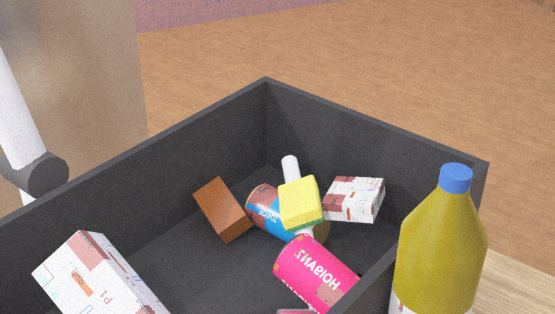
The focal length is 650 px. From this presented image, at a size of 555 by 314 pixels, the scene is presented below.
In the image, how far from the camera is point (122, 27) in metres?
1.27

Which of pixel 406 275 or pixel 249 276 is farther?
pixel 249 276

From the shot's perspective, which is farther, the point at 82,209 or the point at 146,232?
the point at 146,232

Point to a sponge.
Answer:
(300,204)

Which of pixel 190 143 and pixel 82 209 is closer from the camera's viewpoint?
pixel 82 209

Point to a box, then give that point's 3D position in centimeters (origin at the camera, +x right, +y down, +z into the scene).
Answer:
(353, 199), at (10.8, 6.0, 92.2)

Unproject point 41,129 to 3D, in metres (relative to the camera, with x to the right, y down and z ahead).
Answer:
(-0.436, -0.051, 1.199)

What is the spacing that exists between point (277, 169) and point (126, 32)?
42.3cm

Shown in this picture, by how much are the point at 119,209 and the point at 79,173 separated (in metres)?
0.44

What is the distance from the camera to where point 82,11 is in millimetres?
1181

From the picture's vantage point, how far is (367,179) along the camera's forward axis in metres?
0.97

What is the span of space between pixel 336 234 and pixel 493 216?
170.5 centimetres

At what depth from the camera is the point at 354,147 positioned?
3.321 feet

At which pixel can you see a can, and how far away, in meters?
(313, 273), 0.772 meters

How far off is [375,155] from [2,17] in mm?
642

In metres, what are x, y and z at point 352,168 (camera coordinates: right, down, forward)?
(0.119, 0.018, 1.035)

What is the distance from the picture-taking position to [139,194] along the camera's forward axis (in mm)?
933

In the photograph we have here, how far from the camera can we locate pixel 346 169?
1.04 metres

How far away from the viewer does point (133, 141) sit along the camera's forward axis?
4.617ft

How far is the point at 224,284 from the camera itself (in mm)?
919

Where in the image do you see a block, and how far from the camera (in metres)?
[222, 210], 0.971 metres
